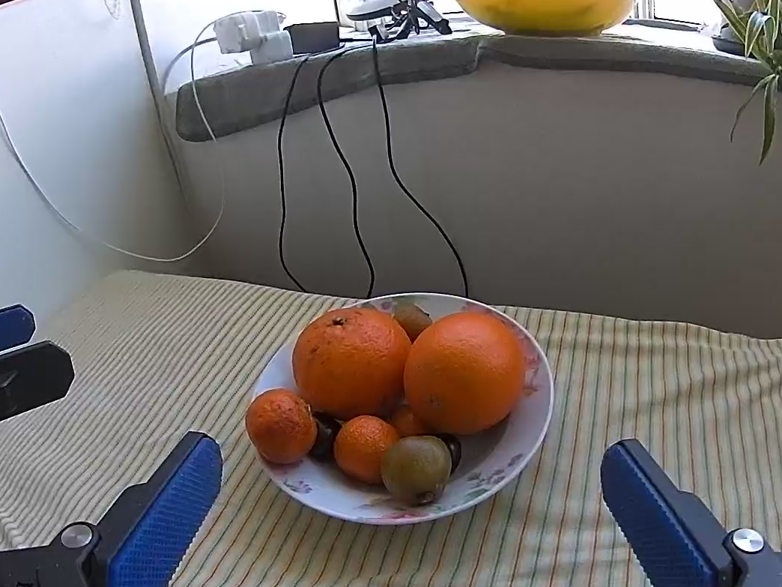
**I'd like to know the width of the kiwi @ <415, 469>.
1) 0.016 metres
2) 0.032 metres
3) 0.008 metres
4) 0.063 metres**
2

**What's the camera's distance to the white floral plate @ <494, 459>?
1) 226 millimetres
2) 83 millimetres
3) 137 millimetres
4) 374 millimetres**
1

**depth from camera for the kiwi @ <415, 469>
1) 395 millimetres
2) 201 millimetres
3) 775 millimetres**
2

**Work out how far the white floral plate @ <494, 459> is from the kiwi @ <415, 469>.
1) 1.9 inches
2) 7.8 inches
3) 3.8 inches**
1

